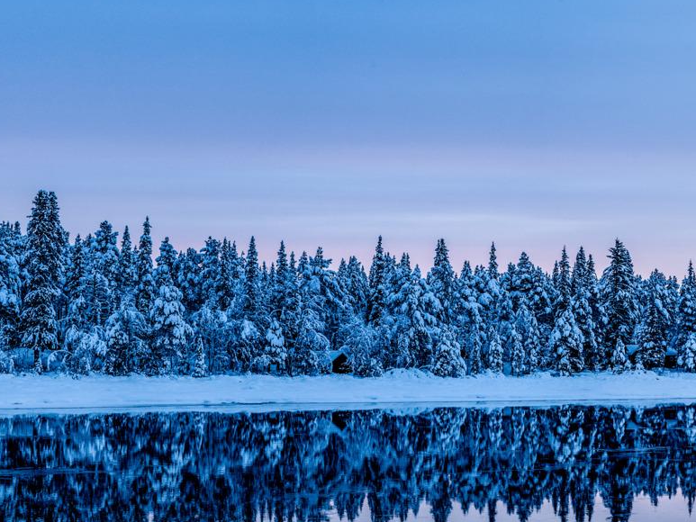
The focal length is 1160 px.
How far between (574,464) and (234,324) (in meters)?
54.5

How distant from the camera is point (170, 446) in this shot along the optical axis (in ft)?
112

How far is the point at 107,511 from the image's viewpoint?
2019 cm

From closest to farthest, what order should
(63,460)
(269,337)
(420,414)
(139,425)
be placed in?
1. (63,460)
2. (139,425)
3. (420,414)
4. (269,337)

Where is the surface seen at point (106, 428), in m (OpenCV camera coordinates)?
(-8.24, 5.89, 41.71)

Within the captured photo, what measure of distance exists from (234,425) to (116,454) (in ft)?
42.6

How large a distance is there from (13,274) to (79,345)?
14.1 metres

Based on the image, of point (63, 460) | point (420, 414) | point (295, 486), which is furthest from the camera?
point (420, 414)

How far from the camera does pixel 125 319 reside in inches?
2788

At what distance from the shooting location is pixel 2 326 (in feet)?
236

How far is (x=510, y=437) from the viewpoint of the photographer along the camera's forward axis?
3778 centimetres

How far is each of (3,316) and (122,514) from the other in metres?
60.5

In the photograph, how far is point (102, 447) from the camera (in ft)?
110

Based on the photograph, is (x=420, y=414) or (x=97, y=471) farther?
(x=420, y=414)

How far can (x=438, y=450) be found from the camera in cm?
3272

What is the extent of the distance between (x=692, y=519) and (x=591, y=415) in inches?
1344

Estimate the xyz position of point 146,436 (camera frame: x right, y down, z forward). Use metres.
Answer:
(-6.27, 5.62, 37.86)

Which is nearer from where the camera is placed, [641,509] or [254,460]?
[641,509]

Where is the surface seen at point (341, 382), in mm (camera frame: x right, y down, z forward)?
(-267, 7686, 73271)

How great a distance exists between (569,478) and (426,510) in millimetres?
5929

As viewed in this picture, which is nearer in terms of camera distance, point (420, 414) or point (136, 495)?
point (136, 495)

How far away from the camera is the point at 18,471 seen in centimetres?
2696

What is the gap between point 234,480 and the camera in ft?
82.9
